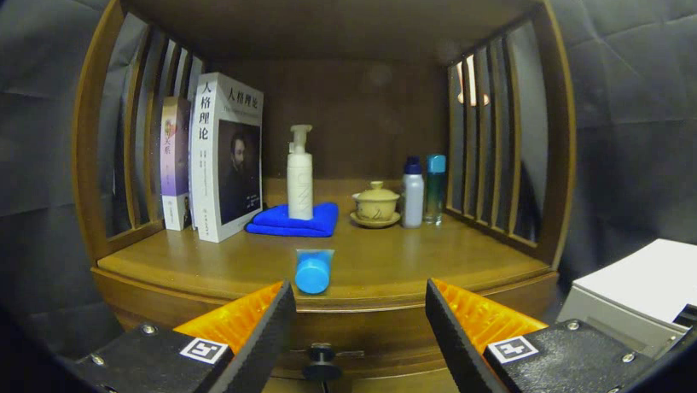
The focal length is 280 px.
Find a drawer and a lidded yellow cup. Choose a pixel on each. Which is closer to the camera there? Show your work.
Drawer: pixel (386, 346), depth ~ 22.7 cm
Lidded yellow cup: pixel (376, 203), depth ~ 46.7 cm
Depths: 22.7 < 46.7
Closer to the camera: drawer
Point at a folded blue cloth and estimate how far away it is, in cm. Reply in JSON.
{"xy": [293, 227], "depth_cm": 42.2}
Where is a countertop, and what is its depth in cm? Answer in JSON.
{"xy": [394, 261], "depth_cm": 33.0}
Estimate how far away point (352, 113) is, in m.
0.583
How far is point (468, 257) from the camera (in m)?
0.328
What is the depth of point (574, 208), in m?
0.835
